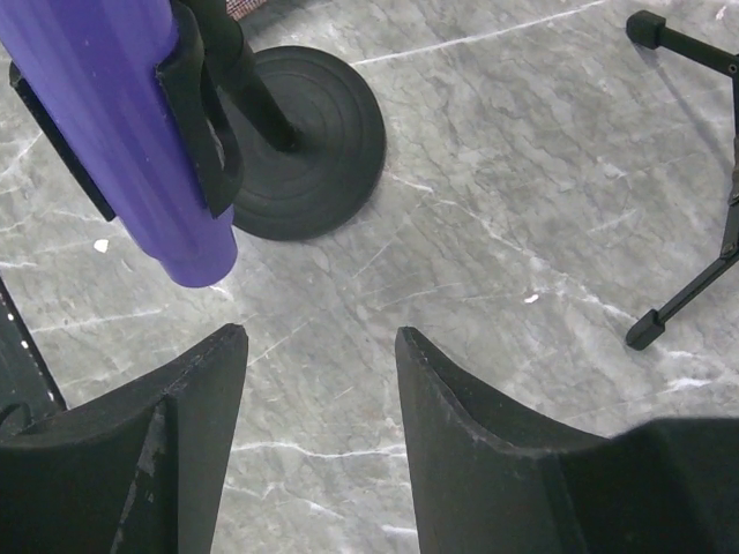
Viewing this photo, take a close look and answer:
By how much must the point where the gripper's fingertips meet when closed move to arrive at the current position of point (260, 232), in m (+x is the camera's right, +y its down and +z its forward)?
(-0.049, -0.044, 0.143)

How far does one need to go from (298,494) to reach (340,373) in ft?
0.250

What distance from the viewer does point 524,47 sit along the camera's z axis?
293 mm

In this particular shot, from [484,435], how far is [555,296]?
0.234 metres

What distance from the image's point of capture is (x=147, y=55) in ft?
0.305

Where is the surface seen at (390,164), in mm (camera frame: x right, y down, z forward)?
(12, -66, 296)

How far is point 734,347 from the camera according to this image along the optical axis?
0.916 ft

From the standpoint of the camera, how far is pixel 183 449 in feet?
0.302

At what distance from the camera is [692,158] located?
0.284 meters

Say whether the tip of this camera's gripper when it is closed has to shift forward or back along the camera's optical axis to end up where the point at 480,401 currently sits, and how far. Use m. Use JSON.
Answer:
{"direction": "back", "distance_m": 0.058}

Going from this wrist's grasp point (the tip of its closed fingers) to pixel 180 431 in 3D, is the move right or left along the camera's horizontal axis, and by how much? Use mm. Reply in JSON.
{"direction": "left", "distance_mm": 19}

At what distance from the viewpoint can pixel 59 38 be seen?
0.084 metres

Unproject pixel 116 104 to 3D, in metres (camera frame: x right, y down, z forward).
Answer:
(-0.050, -0.034, 0.095)

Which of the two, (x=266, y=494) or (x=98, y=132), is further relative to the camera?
(x=266, y=494)

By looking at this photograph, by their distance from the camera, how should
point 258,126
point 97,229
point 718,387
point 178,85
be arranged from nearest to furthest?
point 178,85 < point 258,126 < point 718,387 < point 97,229

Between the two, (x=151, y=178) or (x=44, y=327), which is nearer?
(x=151, y=178)

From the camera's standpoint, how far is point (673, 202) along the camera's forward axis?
284 millimetres

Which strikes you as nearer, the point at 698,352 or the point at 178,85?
the point at 178,85

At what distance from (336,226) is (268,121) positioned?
7.2cm

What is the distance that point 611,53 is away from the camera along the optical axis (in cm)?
28.9

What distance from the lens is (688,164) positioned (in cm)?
28.4

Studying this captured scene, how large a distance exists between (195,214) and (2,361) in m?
0.273

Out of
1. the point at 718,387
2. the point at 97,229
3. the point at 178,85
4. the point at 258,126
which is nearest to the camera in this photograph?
the point at 178,85

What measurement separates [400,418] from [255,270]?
12.2cm

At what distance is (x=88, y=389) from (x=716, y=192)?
1.264ft

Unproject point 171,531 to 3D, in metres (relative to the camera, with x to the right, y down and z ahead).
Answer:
(-0.035, 0.045, 0.086)

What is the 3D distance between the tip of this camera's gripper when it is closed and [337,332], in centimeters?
14.7
